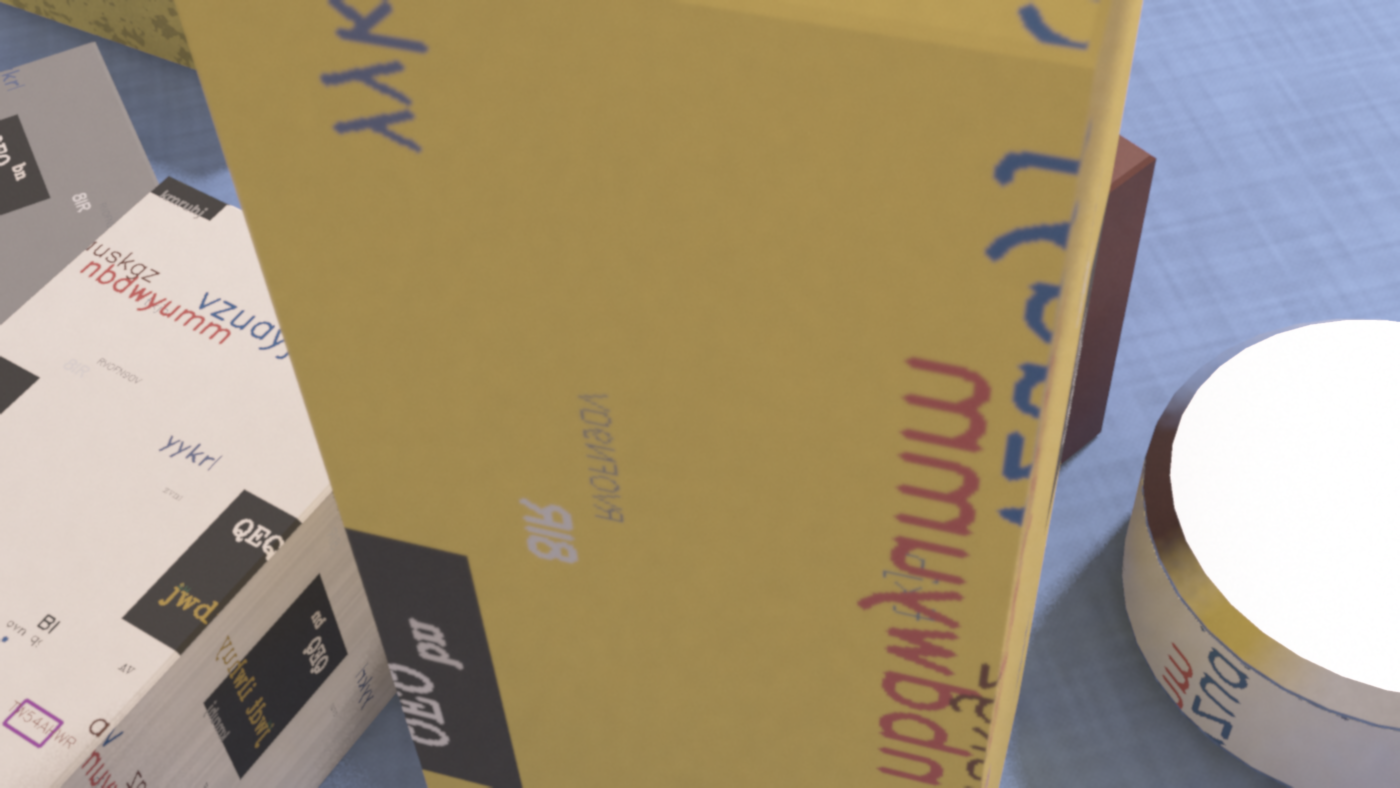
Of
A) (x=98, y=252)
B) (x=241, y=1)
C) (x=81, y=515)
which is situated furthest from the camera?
(x=98, y=252)

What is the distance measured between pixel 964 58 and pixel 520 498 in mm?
78

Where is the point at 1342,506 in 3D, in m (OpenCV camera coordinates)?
(0.106, 0.019, 0.312)

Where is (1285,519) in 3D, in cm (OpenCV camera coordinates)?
(9.6, 2.1, 31.1)

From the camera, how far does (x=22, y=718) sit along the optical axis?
26.5 centimetres

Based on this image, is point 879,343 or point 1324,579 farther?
point 1324,579

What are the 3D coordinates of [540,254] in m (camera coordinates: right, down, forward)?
(-0.014, -0.012, 0.161)

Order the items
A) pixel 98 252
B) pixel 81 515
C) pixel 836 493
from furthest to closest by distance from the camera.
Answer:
pixel 98 252 > pixel 81 515 > pixel 836 493

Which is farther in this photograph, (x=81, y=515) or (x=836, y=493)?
(x=81, y=515)

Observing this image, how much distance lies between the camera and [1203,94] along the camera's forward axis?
428 millimetres

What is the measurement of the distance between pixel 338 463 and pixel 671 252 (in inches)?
2.24

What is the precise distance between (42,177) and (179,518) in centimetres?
13.0

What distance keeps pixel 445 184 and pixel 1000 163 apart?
0.156 feet

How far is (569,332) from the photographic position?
0.168 metres

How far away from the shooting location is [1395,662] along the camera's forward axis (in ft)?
0.962

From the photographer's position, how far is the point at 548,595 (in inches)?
8.04

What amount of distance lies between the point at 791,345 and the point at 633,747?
0.082m

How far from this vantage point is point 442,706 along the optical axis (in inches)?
9.16

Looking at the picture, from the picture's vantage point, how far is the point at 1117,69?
173 mm

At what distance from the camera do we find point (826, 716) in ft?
0.678

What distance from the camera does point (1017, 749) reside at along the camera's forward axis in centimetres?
32.5

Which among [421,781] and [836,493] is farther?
[421,781]
